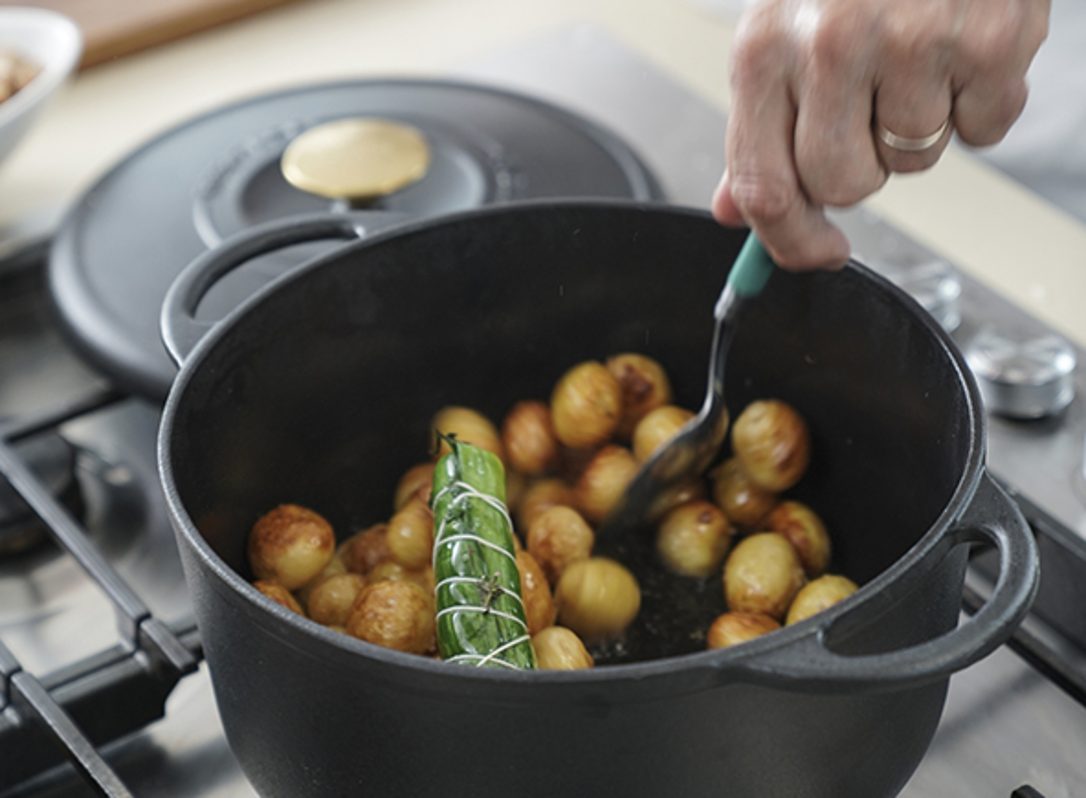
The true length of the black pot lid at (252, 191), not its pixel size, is twenty-three centimetres.
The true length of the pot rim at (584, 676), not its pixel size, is twenty centimetres.
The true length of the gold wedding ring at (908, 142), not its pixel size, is two centimetres.
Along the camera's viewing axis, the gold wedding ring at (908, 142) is fifty-four centimetres out.
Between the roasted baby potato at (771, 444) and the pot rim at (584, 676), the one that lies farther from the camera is the roasted baby potato.
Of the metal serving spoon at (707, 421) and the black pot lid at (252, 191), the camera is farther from the black pot lid.
